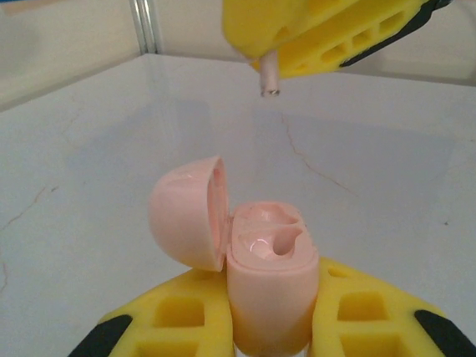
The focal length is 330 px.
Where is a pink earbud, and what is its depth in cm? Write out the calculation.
Pixel: (269, 81)
Edge pixels: (267, 52), (270, 95)
Apparent span = √((270 − 267)² + (95 − 52)²) = 43 px
True span ≈ 1.5 cm
Depth = focal length × true span ÷ apparent span = 330 × 1.5 ÷ 43 = 11.5 cm
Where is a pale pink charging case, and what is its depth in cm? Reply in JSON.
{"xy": [271, 277], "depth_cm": 6.2}
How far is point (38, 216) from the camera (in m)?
0.270
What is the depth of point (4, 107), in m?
0.482
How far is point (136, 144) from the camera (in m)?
0.370
